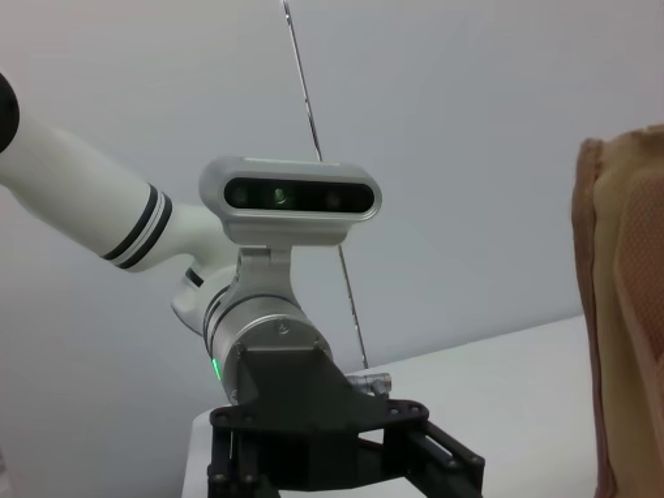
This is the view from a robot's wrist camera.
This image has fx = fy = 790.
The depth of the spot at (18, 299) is 79.3 cm.
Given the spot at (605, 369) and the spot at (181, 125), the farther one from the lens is the spot at (181, 125).
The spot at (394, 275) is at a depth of 83.2 cm.
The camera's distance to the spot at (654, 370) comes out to 27.3 cm.
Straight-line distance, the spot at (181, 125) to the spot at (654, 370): 60.2 cm.
